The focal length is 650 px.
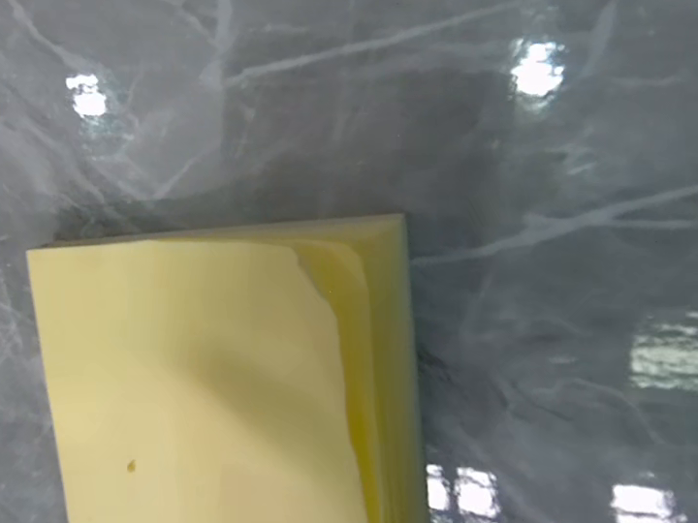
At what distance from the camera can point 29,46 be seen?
0.422 ft

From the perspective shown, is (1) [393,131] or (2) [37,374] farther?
(2) [37,374]

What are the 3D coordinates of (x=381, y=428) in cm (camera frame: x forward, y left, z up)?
(10.8, -0.4, -2.5)

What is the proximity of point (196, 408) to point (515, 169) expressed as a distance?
0.072 m

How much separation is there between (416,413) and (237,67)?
71 millimetres

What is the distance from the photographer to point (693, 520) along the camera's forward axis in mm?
128

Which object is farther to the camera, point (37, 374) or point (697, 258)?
point (37, 374)

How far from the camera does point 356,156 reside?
12.4 centimetres

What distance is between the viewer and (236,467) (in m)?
0.121

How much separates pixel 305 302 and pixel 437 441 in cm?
4.4

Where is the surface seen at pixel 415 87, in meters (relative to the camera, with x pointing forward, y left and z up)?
(0.120, -0.011, 0.030)

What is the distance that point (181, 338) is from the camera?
0.121 m

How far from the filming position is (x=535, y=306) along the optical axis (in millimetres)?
125

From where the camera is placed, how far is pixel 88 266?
0.125 metres

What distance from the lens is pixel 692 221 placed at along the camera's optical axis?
0.388 ft

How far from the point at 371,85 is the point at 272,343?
47mm

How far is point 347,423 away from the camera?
10.8 cm

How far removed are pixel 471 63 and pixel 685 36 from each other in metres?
0.033

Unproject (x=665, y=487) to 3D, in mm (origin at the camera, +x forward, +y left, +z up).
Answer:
(128, -56, -38)

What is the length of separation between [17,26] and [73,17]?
0.044ft
